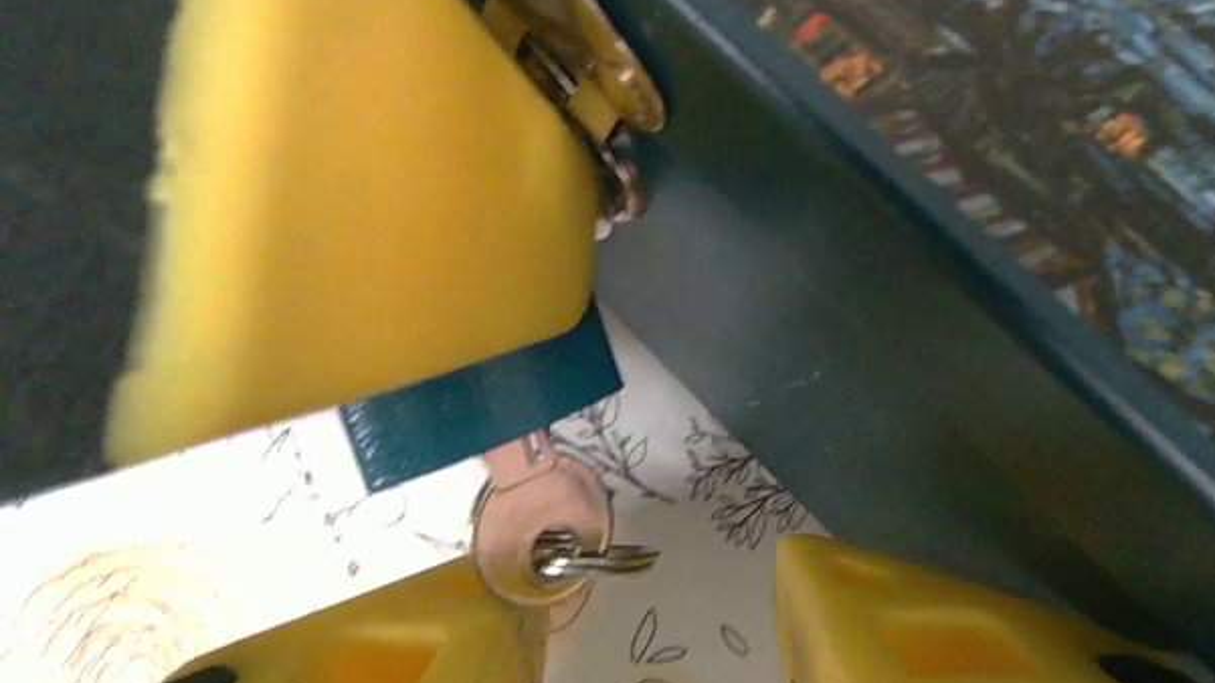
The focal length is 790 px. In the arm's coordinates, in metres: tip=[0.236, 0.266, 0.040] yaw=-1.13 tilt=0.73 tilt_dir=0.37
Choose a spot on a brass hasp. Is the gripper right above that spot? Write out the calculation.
Brass hasp: at (556, 3)
Going straight down, the gripper lands at: (650, 562)
Offset right in the image ≈ -0.011 m
Offset up in the image ≈ 0.043 m
Image right, in the arm's axes = (cos(yaw), sin(yaw)) = (cos(-1.13), sin(-1.13)) = (0.427, -0.904)
Image up, in the arm's axes = (-sin(yaw), cos(yaw)) = (0.904, 0.427)
Move = offset right × image right + offset up × image up = -0.011 × (0.427, -0.904) + 0.043 × (0.904, 0.427) = (0.034, 0.028) m
New position = tip + move = (0.236, 0.266) + (0.034, 0.028) = (0.270, 0.294) m
Length of the move = √(0.034² + 0.028²) = 0.044 m
Lined up (within 0.02 m)? 0.044 ≥ 0.02, so no
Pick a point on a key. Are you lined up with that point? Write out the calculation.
Key: at (530, 534)
Going straight down, the gripper lands at: (650, 562)
Offset right in the image ≈ -0.015 m
Offset up in the image ≈ 0.006 m
Image right, in the arm's axes = (cos(yaw), sin(yaw)) = (cos(-1.13), sin(-1.13)) = (0.427, -0.904)
Image up, in the arm's axes = (-sin(yaw), cos(yaw)) = (0.904, 0.427)
Move = offset right × image right + offset up × image up = -0.015 × (0.427, -0.904) + 0.006 × (0.904, 0.427) = (-0.001, 0.016) m
New position = tip + move = (0.236, 0.266) + (-0.001, 0.016) = (0.235, 0.282) m
Length of the move = √((-0.001)² + 0.016²) = 0.016 m
Lined up (within 0.02 m)? 0.016 < 0.02, so yes
